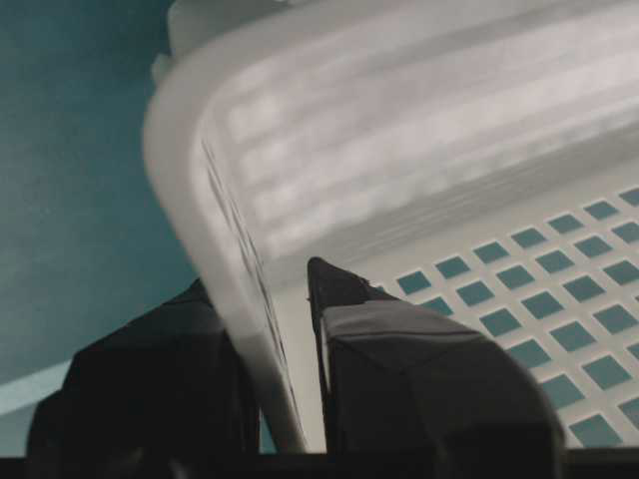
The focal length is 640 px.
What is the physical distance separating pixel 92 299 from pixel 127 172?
5.0cm

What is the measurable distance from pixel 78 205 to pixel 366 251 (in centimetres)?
10.4

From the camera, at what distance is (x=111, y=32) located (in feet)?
0.65

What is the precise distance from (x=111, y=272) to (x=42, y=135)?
0.178ft

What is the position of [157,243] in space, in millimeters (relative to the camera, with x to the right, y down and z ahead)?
(-55, 3, 230)

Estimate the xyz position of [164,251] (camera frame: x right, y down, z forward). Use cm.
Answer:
(-5.2, 0.6, 23.2)

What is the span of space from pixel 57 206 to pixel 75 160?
0.02 m

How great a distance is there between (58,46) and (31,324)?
9.9 centimetres

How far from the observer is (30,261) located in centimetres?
21.8

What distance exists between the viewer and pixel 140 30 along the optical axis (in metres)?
0.20

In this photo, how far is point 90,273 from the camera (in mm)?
227

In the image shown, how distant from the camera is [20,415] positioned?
0.24 m

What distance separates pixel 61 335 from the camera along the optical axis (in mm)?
232

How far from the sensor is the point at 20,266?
218 mm

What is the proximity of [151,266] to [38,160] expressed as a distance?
2.13 inches

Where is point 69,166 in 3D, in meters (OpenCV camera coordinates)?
(-0.079, -0.023, 0.210)

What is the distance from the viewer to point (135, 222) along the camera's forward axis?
224 millimetres

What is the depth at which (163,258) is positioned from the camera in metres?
0.23
